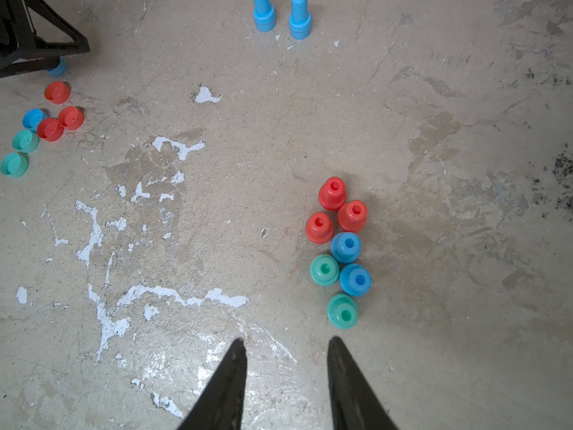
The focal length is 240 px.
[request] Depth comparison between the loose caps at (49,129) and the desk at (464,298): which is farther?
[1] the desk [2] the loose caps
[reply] [2] the loose caps
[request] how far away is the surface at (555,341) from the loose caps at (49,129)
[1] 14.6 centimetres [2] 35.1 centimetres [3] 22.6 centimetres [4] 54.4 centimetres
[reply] [4] 54.4 centimetres
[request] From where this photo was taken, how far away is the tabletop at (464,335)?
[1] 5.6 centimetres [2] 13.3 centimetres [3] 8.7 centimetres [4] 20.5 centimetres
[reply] [4] 20.5 centimetres
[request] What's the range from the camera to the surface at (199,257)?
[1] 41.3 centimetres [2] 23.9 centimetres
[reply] [2] 23.9 centimetres
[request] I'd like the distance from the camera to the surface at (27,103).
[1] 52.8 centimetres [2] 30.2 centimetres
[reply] [2] 30.2 centimetres
